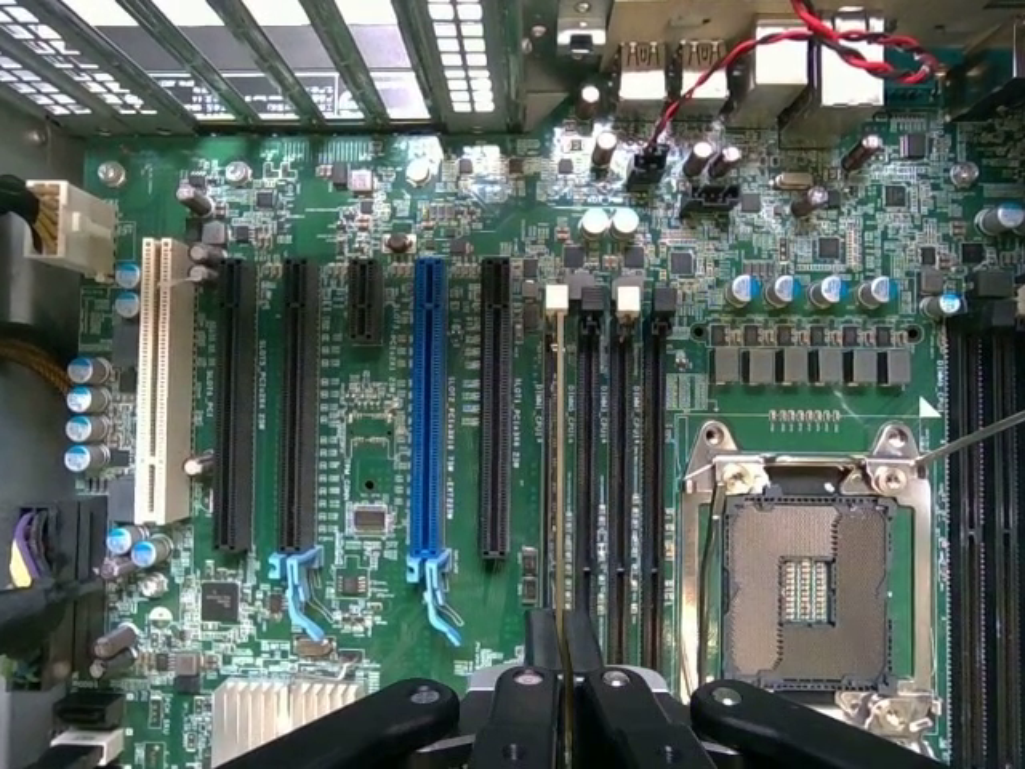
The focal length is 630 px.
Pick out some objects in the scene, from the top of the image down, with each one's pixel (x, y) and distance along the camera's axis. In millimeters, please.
- silver capacitor: [700, 154], 188 mm
- silver capacitor: [727, 159], 187 mm
- silver capacitor: [188, 196], 193 mm
- silver capacitor: [814, 199], 188 mm
- silver capacitor: [992, 221], 191 mm
- black expansion slot: [495, 274], 193 mm
- black expansion slot: [300, 277], 196 mm
- black expansion slot: [236, 287], 195 mm
- silver capacitor: [742, 289], 190 mm
- silver capacitor: [779, 292], 190 mm
- silver capacitor: [876, 292], 189 mm
- silver capacitor: [825, 293], 189 mm
- white expansion slot: [167, 319], 188 mm
- black expansion slot: [622, 335], 192 mm
- green motherboard: [460, 386], 200 mm
- silver capacitor: [79, 428], 194 mm
- black expansion slot: [585, 516], 196 mm
- black memory slot: [652, 540], 195 mm
- blue expansion slot: [428, 561], 187 mm
- silver capacitor: [124, 636], 195 mm

